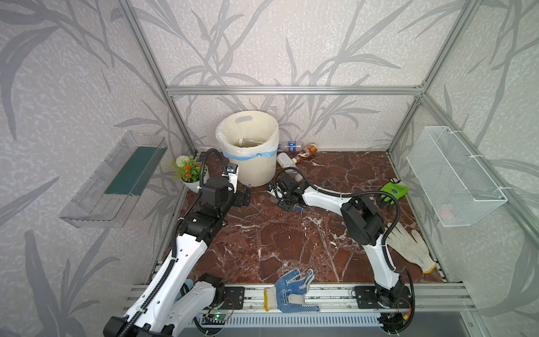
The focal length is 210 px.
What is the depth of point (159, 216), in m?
0.947
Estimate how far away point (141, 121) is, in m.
0.843
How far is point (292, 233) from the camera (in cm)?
92.2
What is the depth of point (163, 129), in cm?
99.4
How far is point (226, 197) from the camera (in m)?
0.570
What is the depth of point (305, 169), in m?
1.154
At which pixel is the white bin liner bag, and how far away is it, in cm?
(240, 135), 107.1 cm
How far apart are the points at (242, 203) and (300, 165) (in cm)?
55.2
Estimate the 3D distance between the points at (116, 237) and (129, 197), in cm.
23.1
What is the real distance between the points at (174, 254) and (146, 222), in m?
0.525
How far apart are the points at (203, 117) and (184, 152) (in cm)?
25.1
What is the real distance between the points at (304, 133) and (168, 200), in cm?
80.1
